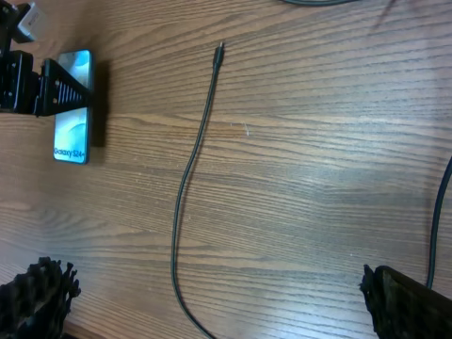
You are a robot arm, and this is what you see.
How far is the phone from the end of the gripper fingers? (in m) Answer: 0.406 metres
